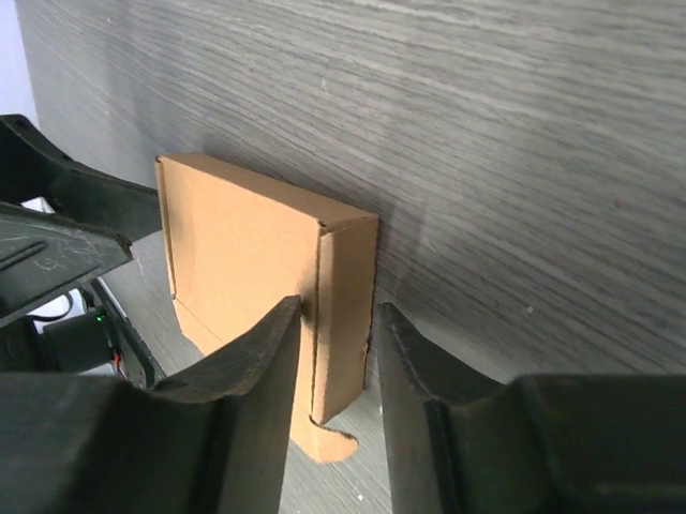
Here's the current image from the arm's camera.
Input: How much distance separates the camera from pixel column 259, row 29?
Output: 17.1 cm
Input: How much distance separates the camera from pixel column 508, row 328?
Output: 12.4 cm
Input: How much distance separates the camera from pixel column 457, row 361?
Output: 9.0 cm
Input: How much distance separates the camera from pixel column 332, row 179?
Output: 16.2 cm
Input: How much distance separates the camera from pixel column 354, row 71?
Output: 14.1 cm
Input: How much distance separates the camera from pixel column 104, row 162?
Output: 36.7 cm
